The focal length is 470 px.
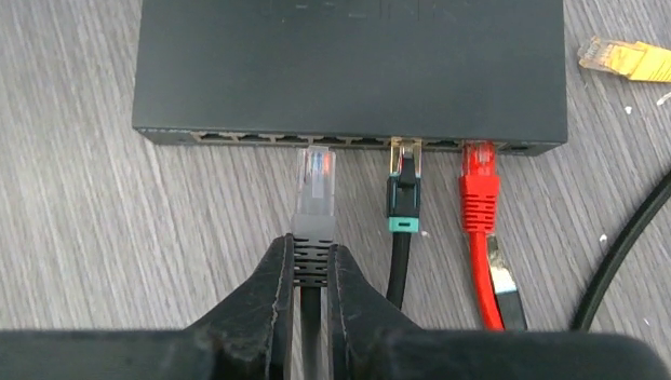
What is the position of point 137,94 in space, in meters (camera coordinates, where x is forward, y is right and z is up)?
(0.173, -0.074, 0.036)

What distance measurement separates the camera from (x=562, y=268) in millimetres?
190

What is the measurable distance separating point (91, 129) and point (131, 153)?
0.02m

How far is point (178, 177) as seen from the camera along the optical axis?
0.19m

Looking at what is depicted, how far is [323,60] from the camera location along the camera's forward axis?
17.4 cm

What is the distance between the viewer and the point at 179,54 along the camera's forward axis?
6.90 inches

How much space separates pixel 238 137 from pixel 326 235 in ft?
0.19

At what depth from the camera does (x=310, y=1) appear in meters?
0.18

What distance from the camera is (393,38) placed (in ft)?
0.57

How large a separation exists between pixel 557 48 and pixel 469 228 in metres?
0.07

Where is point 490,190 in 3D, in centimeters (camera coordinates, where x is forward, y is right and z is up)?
(18.0, 5.9, 0.0)

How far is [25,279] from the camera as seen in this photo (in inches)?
7.18

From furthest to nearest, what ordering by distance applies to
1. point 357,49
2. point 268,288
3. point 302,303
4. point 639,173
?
point 639,173 → point 357,49 → point 302,303 → point 268,288

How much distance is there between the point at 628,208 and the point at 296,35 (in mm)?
151

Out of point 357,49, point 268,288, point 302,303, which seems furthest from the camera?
point 357,49

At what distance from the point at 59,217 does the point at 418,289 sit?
148 mm

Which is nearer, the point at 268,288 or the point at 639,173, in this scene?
the point at 268,288

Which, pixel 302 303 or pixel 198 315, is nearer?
pixel 302 303

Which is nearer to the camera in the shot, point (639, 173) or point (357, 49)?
point (357, 49)

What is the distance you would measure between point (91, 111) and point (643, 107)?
232 millimetres

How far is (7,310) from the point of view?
0.592ft

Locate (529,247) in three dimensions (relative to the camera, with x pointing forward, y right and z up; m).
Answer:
(0.190, 0.079, -0.023)

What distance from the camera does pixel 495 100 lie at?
6.82 inches
